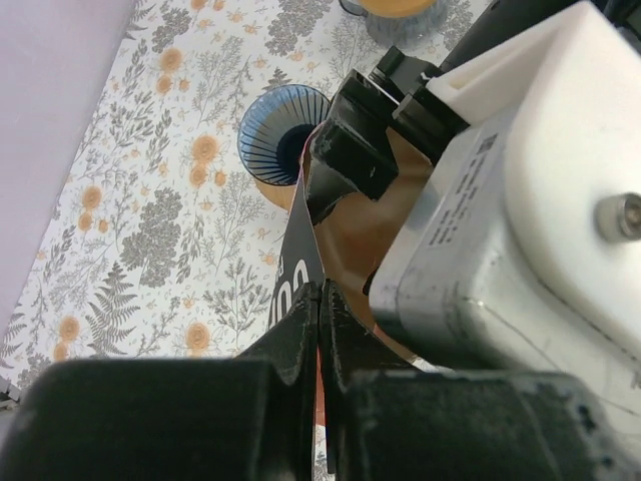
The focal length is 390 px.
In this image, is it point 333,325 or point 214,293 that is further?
point 214,293

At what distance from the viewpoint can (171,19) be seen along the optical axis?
64.2 cm

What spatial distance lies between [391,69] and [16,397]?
0.819m

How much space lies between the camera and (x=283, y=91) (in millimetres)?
359

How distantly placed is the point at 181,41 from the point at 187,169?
0.218 m

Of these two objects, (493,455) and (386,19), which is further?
(386,19)

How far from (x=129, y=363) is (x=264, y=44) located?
639mm

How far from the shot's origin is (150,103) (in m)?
0.634

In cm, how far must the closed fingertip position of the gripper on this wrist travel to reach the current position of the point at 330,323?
4.7

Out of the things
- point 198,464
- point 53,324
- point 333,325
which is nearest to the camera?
point 198,464

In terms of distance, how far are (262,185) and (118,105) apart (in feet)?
1.364

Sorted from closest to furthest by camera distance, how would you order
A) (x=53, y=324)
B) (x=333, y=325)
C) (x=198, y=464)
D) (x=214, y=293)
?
1. (x=198, y=464)
2. (x=333, y=325)
3. (x=214, y=293)
4. (x=53, y=324)

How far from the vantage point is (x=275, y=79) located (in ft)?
1.891

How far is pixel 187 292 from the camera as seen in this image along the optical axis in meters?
0.577

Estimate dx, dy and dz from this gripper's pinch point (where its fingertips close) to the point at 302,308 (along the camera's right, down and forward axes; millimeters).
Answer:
(-5, 0, -34)

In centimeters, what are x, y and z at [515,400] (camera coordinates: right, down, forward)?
(1.5, 1.3, 3.2)

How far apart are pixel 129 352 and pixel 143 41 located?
19.98 inches

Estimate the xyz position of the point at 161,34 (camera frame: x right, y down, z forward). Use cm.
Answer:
(-27.3, -34.3, 64.4)

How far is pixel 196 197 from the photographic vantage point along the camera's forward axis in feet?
1.936

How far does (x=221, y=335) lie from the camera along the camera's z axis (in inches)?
21.81

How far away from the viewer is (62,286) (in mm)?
641

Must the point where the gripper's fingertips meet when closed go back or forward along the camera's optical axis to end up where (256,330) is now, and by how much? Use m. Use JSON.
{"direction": "forward", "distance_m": 0.391}

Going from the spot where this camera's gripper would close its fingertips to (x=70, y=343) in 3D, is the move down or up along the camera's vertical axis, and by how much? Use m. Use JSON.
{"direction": "down", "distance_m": 0.143}

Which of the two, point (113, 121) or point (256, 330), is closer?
point (256, 330)

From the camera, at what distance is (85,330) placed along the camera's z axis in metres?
0.619

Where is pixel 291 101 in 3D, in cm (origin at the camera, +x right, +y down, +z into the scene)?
(-3.2, -13.1, 36.7)

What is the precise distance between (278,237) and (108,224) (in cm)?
29.9
